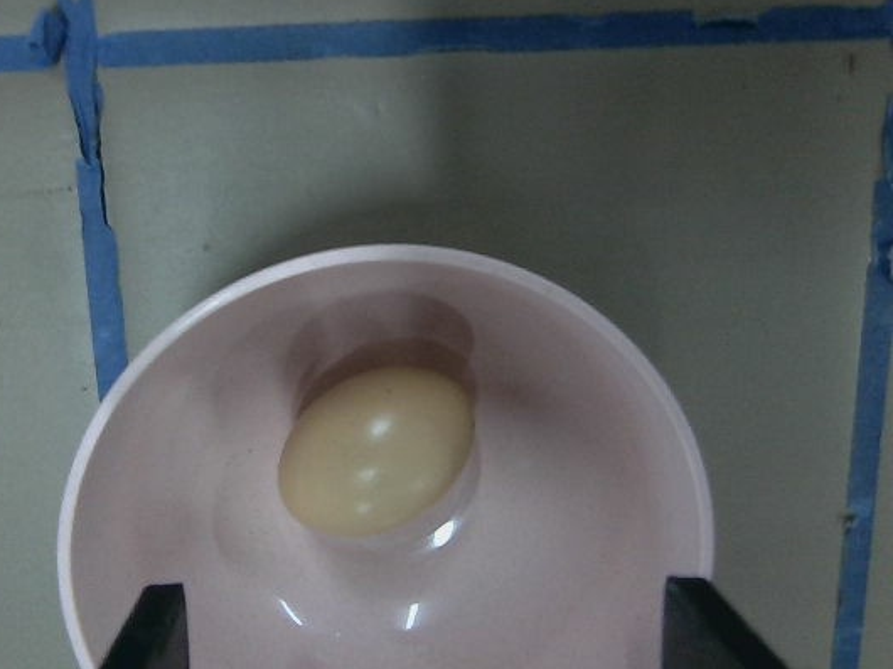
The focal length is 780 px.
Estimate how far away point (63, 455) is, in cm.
24.4
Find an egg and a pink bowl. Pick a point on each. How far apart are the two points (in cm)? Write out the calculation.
Egg: pixel (378, 449), depth: about 20.5 cm
Pink bowl: pixel (513, 605), depth: about 22.4 cm
Difference across the image: about 6.2 cm
Depth difference = 22.4 - 20.5 = 1.9 cm
Straight-line distance = sqrt(difference across the image^2 + depth difference^2) = sqrt(6.2^2 + 1.9^2) = 6.5 cm
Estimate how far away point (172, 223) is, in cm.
23.0
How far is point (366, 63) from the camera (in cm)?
22.3
